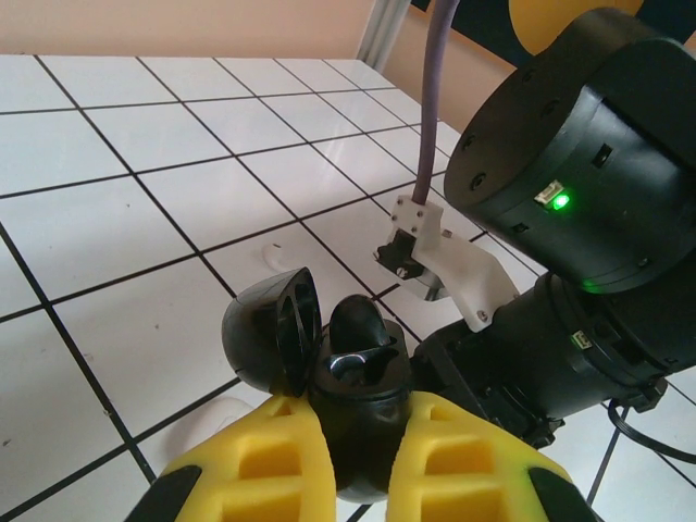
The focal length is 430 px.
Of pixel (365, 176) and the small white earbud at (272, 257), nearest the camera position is the small white earbud at (272, 257).
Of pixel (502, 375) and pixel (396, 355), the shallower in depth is pixel (396, 355).
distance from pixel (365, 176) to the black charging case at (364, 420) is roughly 0.419 m
